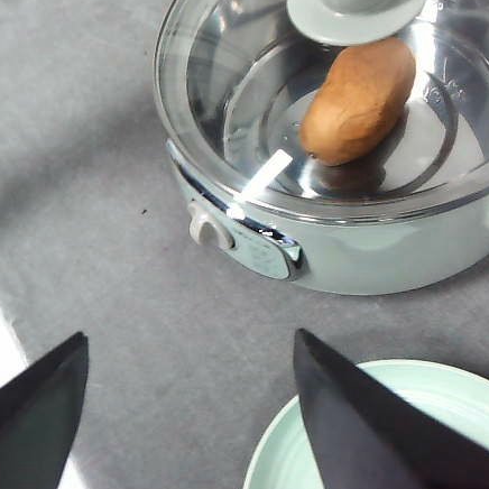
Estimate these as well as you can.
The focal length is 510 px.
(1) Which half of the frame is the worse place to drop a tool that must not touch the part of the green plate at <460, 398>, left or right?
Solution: Right
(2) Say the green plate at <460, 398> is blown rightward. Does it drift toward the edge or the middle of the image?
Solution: The edge
